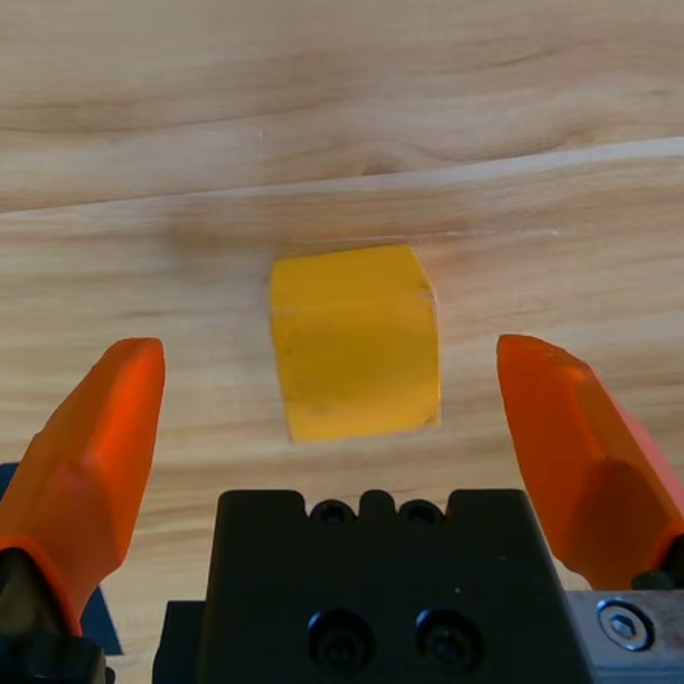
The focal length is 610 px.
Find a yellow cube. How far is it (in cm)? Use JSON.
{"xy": [353, 341], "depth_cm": 14.6}
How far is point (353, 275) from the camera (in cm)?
15.9
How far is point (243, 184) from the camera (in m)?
0.168
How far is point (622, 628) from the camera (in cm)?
7.3
